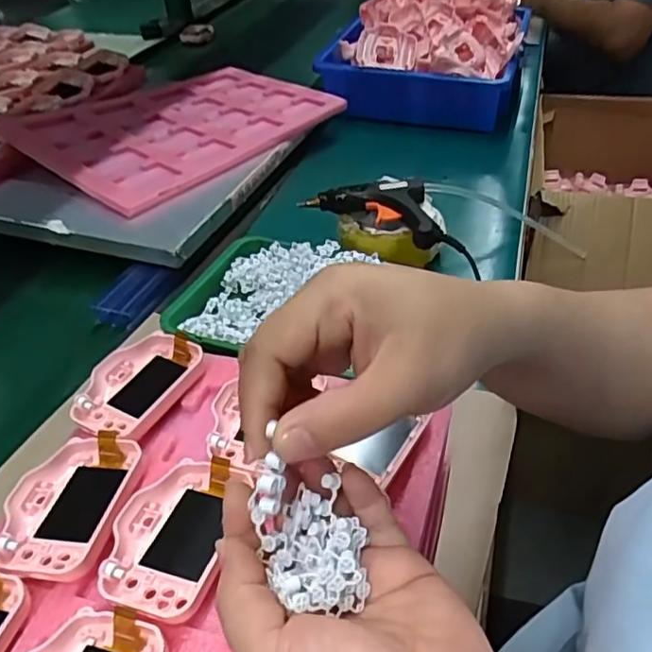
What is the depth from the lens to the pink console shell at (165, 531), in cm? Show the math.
Edges: (222, 459), (160, 622)
Physical size parallel to the image plane: about 9.1 cm
Size in pixels = sqrt((222 - 160)^2 + (622 - 459)^2) = 174 px
Focal length: about 580 px
Depth = focal length * physical size / size in pixels = 580 * 9.1 / 174 = 30.3 cm
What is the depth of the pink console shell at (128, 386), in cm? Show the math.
Edges: (183, 336), (89, 432)
Physical size parallel to the image plane: about 8.8 cm
Size in pixels = sqrt((183 - 89)^2 + (432 - 336)^2) = 134 px
Depth = focal length * physical size / size in pixels = 580 * 8.8 / 134 = 38.1 cm
